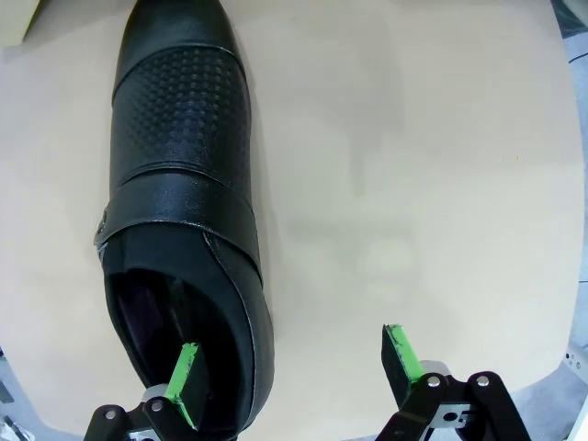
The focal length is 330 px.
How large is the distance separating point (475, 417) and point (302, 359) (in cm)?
16.8

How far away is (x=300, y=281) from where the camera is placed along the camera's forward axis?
0.22m

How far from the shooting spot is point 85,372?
9.80 inches

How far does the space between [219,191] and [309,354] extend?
6.00 inches

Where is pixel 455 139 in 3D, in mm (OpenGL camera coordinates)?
(108, 59, -201)

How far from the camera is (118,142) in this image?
0.493 feet

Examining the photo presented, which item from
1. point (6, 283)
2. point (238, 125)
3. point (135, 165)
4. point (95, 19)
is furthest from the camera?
point (6, 283)

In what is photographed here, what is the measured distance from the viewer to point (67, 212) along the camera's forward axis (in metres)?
0.22

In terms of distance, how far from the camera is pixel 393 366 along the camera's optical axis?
115mm

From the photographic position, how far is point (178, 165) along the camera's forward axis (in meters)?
0.13

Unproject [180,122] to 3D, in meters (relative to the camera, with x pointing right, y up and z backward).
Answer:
(-0.050, 0.046, -0.139)

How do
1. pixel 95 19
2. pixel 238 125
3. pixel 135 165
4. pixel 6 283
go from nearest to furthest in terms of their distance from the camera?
1. pixel 135 165
2. pixel 238 125
3. pixel 95 19
4. pixel 6 283

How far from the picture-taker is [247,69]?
0.19 metres

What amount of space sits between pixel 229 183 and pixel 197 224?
2.9 centimetres

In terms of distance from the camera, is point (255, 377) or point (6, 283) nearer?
point (255, 377)

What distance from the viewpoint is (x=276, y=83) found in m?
0.20

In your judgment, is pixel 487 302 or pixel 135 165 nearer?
pixel 135 165

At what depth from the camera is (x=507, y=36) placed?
0.18 meters

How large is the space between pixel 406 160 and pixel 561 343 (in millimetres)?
248

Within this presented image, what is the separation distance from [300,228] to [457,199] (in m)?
0.11

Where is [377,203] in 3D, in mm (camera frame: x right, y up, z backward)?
(54, 15, -211)

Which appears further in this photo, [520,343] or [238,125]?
[520,343]

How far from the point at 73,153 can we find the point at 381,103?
22.0cm
